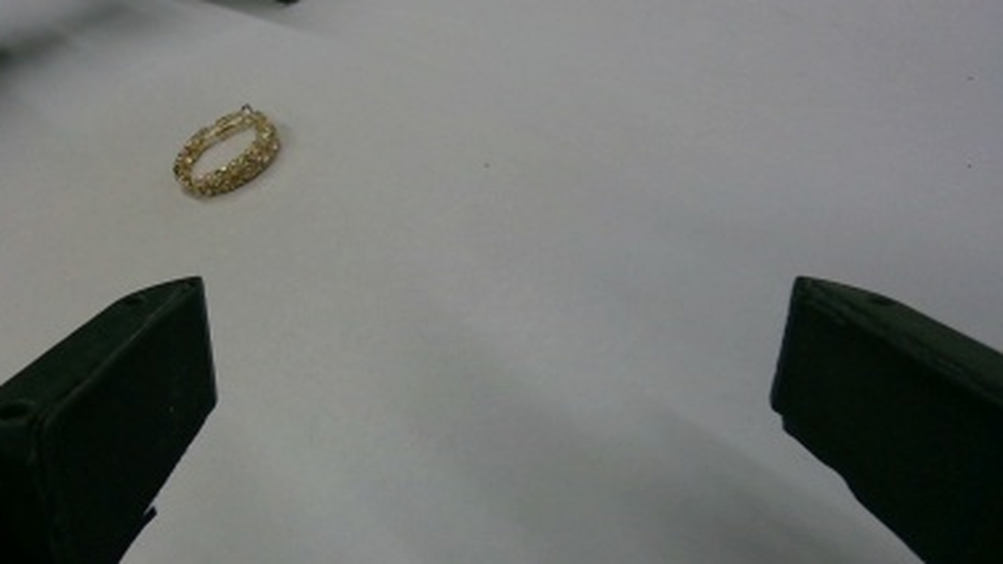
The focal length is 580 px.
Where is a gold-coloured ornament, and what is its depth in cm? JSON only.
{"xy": [222, 182], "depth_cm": 22.3}
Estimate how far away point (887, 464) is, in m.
0.070
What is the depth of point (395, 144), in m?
0.219
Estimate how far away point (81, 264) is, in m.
0.216
